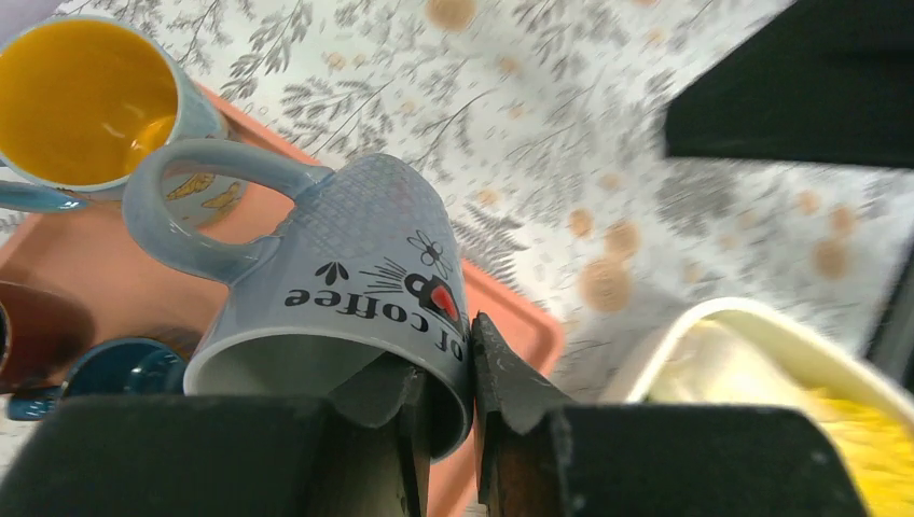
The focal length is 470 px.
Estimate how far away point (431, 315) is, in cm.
10.5
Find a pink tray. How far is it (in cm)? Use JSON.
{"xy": [71, 253], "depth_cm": 30.8}
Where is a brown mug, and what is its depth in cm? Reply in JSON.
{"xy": [45, 322], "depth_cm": 25.1}
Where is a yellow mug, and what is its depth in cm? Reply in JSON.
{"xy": [102, 101], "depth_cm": 24.8}
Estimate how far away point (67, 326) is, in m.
0.273
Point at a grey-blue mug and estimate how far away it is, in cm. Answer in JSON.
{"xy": [347, 293], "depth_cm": 9.7}
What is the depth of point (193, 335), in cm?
31.4
